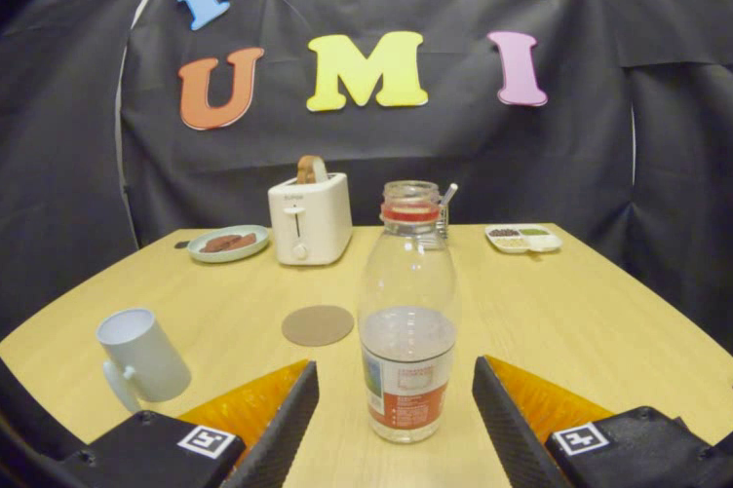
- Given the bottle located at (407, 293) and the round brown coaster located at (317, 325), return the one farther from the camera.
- Seen from the camera, of the bottle located at (407, 293) and the round brown coaster located at (317, 325) the further one is the round brown coaster.
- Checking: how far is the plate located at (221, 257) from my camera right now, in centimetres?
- From the viewpoint of this photo, the plate located at (221, 257) is 63.7 cm away.
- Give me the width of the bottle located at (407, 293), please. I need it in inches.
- The breadth of the bottle located at (407, 293) is about 2.4 in.
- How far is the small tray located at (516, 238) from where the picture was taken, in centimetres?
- The small tray located at (516, 238) is at a depth of 66.3 cm.
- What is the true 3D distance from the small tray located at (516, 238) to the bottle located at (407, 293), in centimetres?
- The real-world distance between the small tray located at (516, 238) and the bottle located at (407, 293) is approximately 55.4 cm.
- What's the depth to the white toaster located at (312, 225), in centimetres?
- The white toaster located at (312, 225) is at a depth of 57.4 cm.
